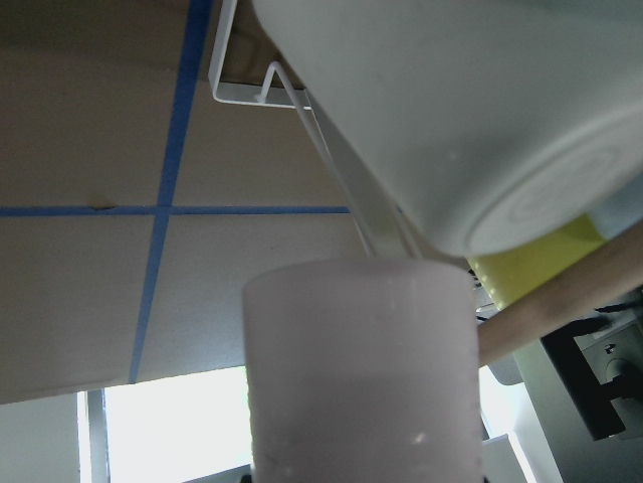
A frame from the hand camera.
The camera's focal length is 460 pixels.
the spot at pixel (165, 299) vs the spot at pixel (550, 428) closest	The spot at pixel (165, 299).
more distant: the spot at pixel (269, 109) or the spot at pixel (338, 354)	The spot at pixel (269, 109).
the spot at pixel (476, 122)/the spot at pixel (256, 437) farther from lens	The spot at pixel (256, 437).
